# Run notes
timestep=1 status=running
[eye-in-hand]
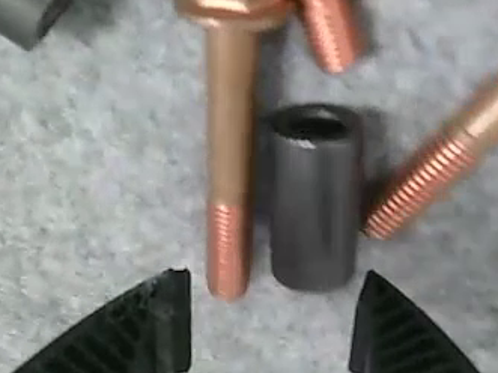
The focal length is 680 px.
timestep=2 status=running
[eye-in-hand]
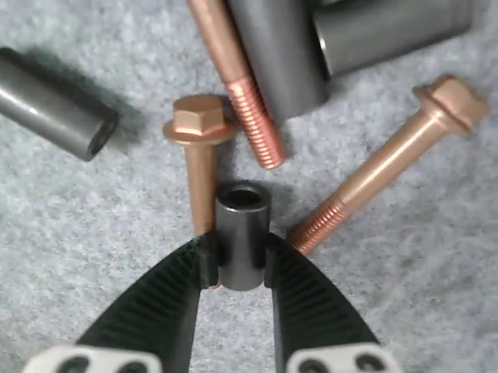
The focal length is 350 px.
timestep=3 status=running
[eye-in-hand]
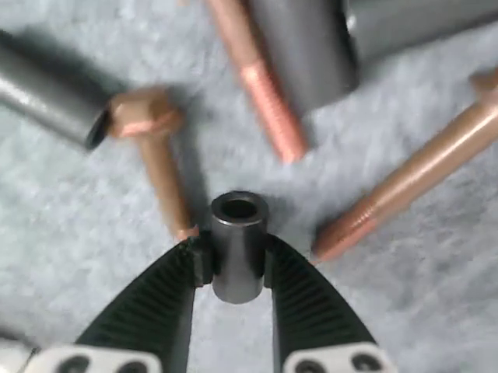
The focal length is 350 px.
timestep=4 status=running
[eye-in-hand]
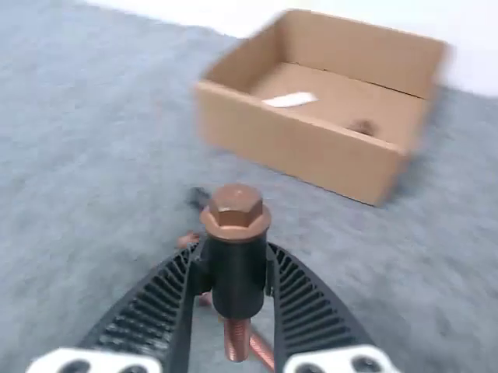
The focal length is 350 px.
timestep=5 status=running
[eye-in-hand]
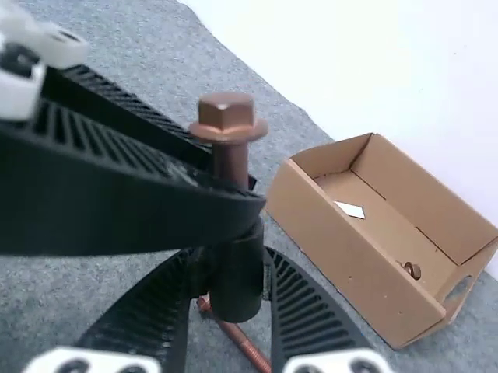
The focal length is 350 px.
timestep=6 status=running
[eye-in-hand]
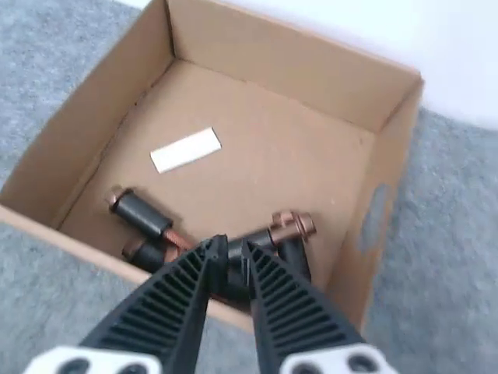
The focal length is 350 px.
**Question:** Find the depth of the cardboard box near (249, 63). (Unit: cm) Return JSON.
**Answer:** {"value_cm": 28.3}

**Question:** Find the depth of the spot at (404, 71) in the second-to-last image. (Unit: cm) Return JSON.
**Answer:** {"value_cm": 46.6}

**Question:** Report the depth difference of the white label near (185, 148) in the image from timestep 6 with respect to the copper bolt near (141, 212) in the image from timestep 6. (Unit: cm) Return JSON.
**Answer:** {"value_cm": 4.1}

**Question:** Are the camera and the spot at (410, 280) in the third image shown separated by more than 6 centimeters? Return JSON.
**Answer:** {"value": true}

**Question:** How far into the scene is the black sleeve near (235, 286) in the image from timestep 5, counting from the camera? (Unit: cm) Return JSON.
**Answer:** {"value_cm": 11.4}

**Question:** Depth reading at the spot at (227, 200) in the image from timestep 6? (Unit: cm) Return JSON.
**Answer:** {"value_cm": 25.6}

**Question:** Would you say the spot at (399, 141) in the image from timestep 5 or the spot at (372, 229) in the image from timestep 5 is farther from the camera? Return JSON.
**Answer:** {"value": "spot at (399, 141) in the image from timestep 5"}

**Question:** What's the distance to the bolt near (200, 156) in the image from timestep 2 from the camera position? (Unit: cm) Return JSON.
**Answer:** {"value_cm": 10.6}

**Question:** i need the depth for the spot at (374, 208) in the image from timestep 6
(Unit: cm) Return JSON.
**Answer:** {"value_cm": 22.6}

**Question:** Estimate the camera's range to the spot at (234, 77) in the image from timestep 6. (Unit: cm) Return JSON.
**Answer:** {"value_cm": 30.2}

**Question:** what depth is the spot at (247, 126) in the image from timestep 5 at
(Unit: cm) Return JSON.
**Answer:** {"value_cm": 9.4}

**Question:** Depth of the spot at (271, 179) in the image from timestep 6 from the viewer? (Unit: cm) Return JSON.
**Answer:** {"value_cm": 26.7}

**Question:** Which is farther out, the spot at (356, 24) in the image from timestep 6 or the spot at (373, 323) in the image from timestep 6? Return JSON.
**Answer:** {"value": "spot at (356, 24) in the image from timestep 6"}

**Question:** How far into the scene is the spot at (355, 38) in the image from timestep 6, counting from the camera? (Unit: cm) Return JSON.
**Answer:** {"value_cm": 28.7}

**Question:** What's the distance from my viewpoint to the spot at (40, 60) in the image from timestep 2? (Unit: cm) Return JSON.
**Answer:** {"value_cm": 10.6}

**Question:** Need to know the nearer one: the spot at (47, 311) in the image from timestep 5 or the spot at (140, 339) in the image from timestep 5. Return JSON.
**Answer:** {"value": "spot at (140, 339) in the image from timestep 5"}

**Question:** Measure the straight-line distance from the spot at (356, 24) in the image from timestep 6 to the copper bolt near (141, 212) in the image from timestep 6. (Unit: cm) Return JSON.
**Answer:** {"value_cm": 21.7}

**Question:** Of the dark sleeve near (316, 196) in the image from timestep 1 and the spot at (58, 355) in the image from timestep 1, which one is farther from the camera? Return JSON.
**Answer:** {"value": "dark sleeve near (316, 196) in the image from timestep 1"}

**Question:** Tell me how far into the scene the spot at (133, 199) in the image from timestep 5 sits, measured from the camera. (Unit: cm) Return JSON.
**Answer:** {"value_cm": 6.1}

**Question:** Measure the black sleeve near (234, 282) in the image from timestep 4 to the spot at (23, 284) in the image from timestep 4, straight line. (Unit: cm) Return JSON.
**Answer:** {"value_cm": 21.8}

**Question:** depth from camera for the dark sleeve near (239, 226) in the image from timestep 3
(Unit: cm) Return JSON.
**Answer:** {"value_cm": 10.0}

